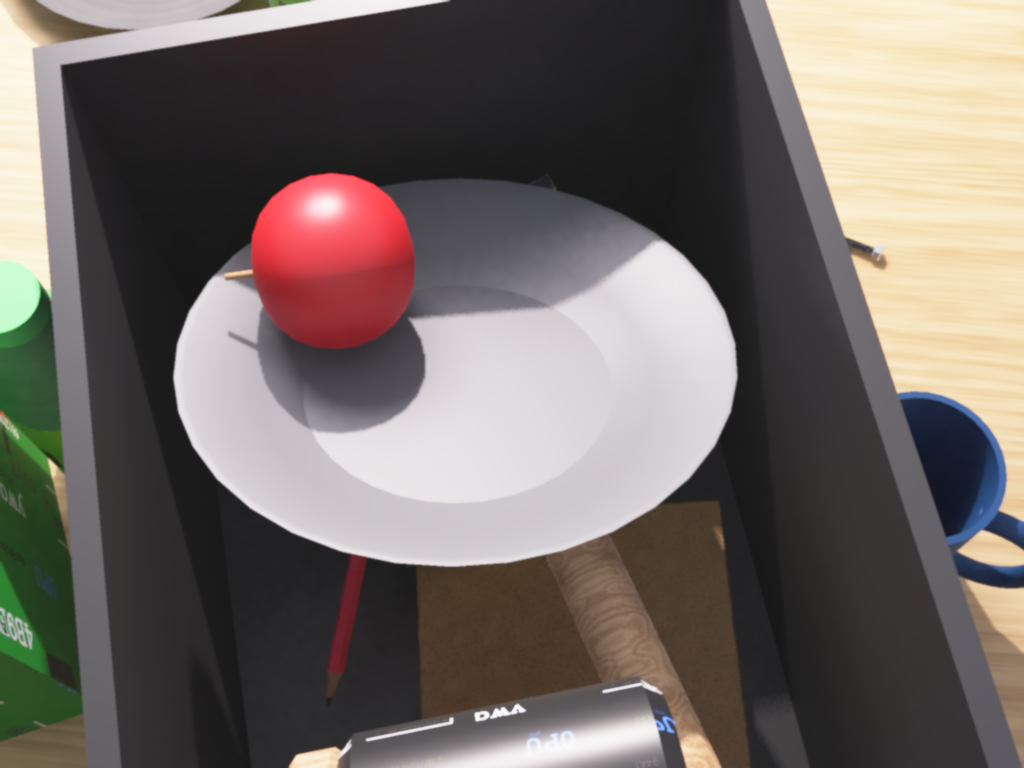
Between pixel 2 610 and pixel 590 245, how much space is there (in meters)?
0.263

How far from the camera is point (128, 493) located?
0.452m

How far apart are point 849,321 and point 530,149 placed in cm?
20.0

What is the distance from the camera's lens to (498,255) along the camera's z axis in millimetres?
537

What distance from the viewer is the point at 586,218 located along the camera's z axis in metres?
0.534

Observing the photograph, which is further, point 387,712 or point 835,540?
point 387,712

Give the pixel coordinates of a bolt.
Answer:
(866, 248)

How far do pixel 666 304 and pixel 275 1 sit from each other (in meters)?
0.297

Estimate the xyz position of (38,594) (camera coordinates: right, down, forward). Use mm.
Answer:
(-196, 87, 554)

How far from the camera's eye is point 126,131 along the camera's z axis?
1.684 feet

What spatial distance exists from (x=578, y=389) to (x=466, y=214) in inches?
3.83

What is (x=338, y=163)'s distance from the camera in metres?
0.563

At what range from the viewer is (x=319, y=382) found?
1.614 ft

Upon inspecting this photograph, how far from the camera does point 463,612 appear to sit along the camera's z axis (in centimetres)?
55.4

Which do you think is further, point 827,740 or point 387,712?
point 387,712

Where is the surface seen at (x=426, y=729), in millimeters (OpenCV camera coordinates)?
(-25, 102, 394)

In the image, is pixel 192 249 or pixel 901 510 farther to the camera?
pixel 192 249

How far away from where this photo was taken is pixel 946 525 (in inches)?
23.59
